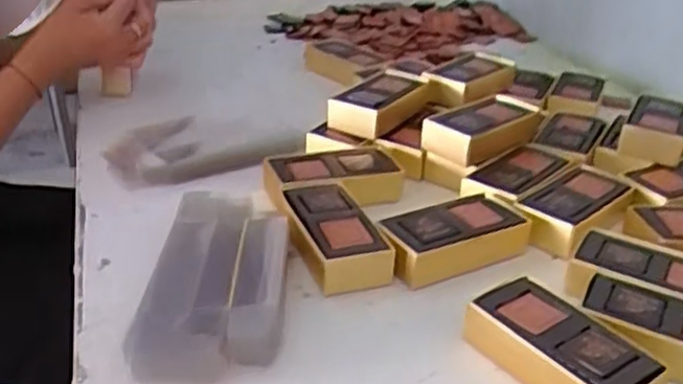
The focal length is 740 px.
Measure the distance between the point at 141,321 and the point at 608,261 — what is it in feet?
1.081

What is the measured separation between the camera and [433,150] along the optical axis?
68.1 cm

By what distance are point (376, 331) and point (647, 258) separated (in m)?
0.211

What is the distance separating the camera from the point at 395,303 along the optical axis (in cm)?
53.3

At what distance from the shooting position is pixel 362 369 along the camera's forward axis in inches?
18.38

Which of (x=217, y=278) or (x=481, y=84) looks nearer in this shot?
(x=217, y=278)

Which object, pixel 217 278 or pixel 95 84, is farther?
pixel 95 84

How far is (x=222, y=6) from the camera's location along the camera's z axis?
1.253 m

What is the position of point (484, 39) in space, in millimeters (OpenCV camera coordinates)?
(213, -227, 1097)

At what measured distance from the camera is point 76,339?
479 millimetres

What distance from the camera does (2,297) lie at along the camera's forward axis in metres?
0.881

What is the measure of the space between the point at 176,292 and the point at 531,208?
0.951 feet

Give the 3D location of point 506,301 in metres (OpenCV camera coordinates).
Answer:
(0.108, 0.072, 0.486)

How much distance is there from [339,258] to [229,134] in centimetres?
23.7

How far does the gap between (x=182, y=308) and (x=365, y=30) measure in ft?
2.178

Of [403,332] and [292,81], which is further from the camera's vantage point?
[292,81]

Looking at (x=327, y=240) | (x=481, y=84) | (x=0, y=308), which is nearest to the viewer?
(x=327, y=240)

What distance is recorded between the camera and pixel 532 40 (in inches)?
45.03

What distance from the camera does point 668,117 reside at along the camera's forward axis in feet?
2.392

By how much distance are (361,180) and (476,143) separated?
104mm

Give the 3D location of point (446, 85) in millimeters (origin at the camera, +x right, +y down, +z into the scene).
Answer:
(109, -111, 770)

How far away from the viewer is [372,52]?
3.221 ft

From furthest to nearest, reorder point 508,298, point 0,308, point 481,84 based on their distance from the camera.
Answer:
point 0,308 > point 481,84 > point 508,298
